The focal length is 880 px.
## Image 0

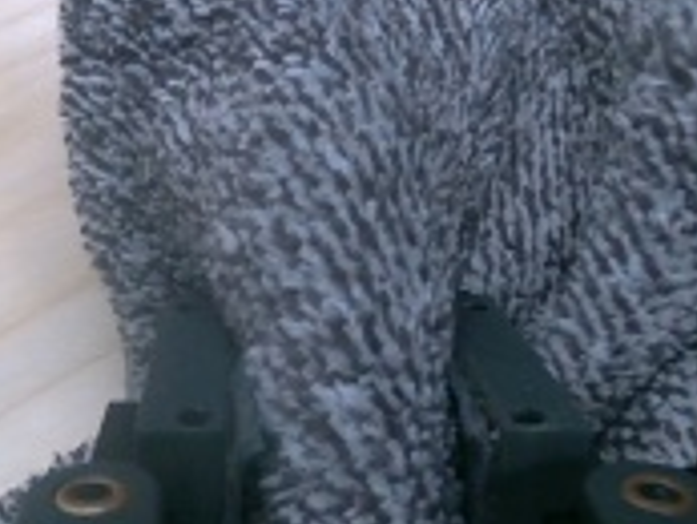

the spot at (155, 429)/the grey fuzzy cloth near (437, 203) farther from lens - The grey fuzzy cloth near (437, 203).
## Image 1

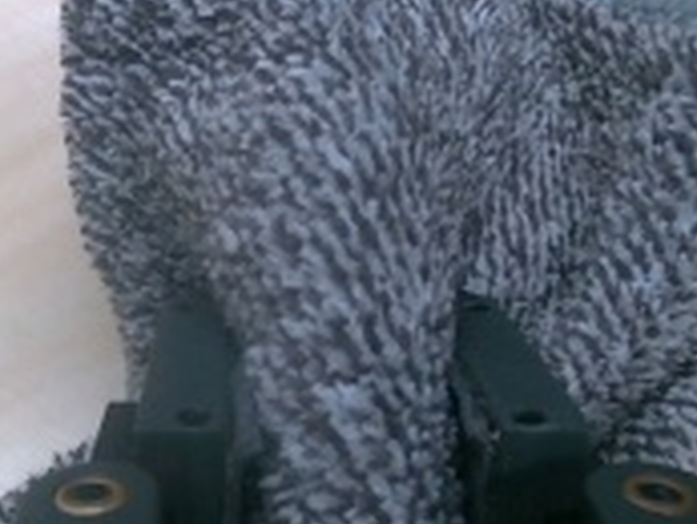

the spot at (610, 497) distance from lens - 7 cm.
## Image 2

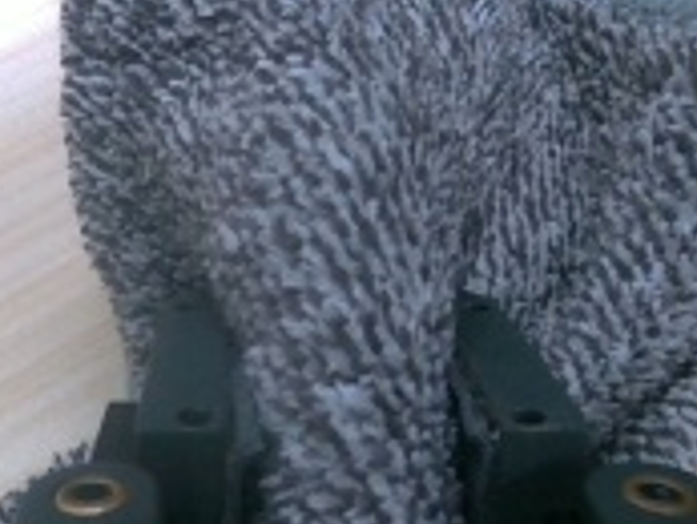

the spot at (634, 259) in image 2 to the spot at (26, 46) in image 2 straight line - 16 cm.
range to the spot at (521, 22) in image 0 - 11 cm.
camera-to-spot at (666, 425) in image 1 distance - 10 cm.
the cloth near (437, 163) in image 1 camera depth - 9 cm.
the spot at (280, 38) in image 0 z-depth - 10 cm.
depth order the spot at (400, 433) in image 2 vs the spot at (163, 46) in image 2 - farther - The spot at (163, 46) in image 2.
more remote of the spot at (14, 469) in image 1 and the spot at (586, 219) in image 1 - The spot at (14, 469) in image 1.
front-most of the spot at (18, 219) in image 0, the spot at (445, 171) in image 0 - The spot at (445, 171) in image 0.
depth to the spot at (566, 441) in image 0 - 7 cm.
